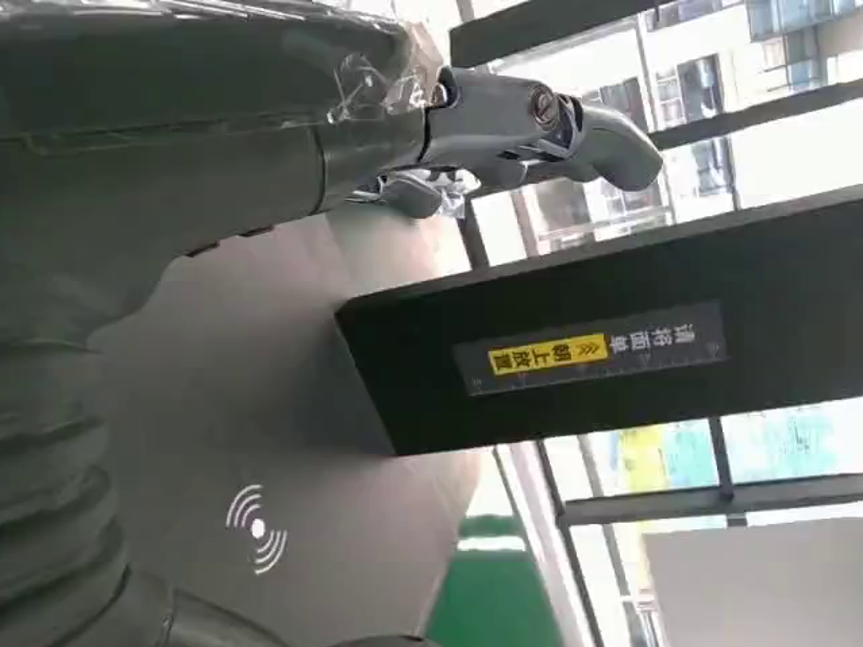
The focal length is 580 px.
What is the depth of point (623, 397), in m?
0.464
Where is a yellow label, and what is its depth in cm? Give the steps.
Location: (577, 350)
Edge pixels: (490, 363), (606, 345)
Size in pixels = sqrt((606 - 490)^2 + (363 - 345)^2) = 117 px
Actual size: about 9.6 cm
Depth = focal length * actual size / size in pixels = 580 * 9.6 / 117 = 47.6 cm
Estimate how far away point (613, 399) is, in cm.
46.6
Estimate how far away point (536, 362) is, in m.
0.469
